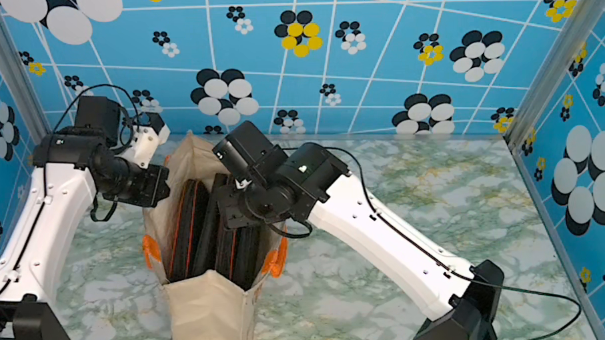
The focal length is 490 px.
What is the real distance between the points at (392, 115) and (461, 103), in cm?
16.3
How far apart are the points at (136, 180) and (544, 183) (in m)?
0.95
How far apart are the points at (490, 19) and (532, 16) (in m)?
0.09
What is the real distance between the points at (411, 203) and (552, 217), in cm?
32.8
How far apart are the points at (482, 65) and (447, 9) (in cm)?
18.2
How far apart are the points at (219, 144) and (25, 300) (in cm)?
28.7
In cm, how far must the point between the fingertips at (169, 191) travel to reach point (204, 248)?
11.5
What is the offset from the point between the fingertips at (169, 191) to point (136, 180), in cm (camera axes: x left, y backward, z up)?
3.0, 11.7, 1.9
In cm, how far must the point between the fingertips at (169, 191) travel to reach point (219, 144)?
25.3
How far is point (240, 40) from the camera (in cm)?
106.2
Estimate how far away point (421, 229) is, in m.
1.06
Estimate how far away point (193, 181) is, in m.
0.93
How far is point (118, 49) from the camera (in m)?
1.07
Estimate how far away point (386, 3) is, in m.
0.99
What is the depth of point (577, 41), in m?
1.01
